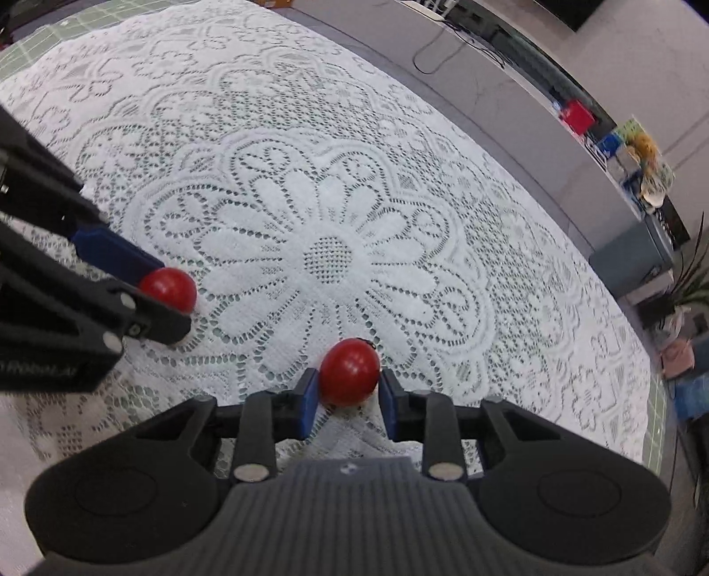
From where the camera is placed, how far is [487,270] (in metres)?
0.26

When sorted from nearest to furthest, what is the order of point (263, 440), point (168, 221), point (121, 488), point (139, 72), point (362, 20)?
point (121, 488) < point (263, 440) < point (168, 221) < point (139, 72) < point (362, 20)

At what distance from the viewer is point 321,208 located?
22.0 centimetres

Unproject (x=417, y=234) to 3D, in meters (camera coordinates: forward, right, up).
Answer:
(0.245, 0.051, 0.048)

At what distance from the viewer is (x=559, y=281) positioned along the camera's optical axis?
0.30 m

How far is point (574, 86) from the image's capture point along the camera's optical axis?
1080 millimetres

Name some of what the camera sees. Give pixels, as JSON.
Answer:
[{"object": "green cutting mat", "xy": [26, 48]}, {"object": "lace cloth", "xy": [332, 199]}]

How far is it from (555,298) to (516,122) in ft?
4.32

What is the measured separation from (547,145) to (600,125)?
408 mm

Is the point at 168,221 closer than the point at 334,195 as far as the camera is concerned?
Yes

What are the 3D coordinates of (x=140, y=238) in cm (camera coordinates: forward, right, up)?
(16.4, -12.2, 3.5)

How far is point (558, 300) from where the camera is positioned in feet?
0.95

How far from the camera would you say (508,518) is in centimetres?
4.1

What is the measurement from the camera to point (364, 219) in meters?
0.23

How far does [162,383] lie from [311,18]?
1.95 meters

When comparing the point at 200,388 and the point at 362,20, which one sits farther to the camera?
the point at 362,20

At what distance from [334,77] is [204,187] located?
0.22 m

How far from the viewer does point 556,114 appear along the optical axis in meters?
1.09
